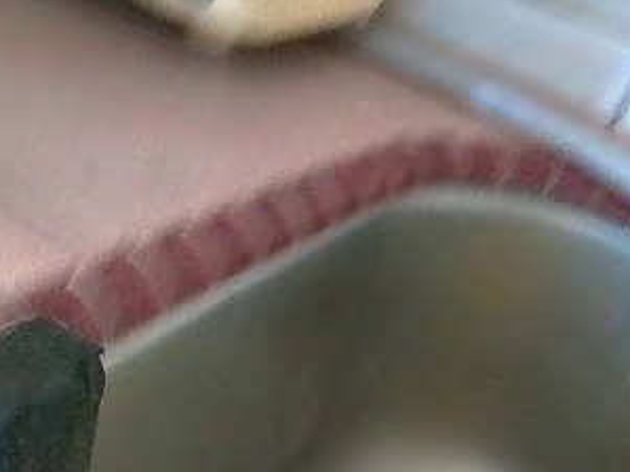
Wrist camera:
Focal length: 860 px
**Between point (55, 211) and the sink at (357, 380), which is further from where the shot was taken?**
the sink at (357, 380)

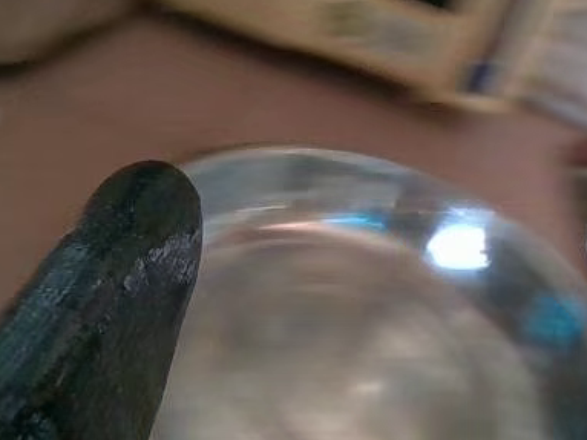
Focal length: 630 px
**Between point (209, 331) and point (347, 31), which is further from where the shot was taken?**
point (347, 31)

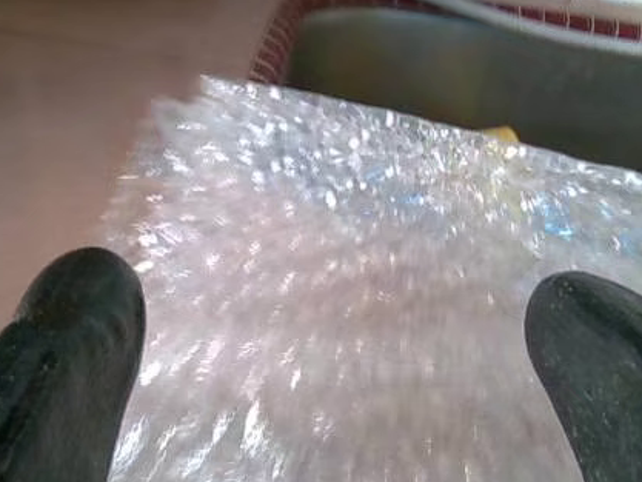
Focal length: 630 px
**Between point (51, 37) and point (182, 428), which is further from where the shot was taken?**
point (51, 37)

